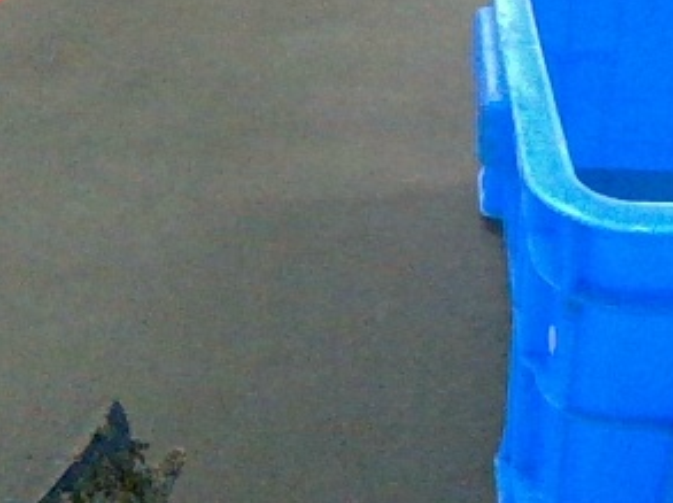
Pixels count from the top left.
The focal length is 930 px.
In this image, the depth of the spot at (384, 262) is roughly 0.54m.
The spot at (311, 416) is at a depth of 0.44m.
The distance from the camera to the spot at (540, 274) is 0.27m.
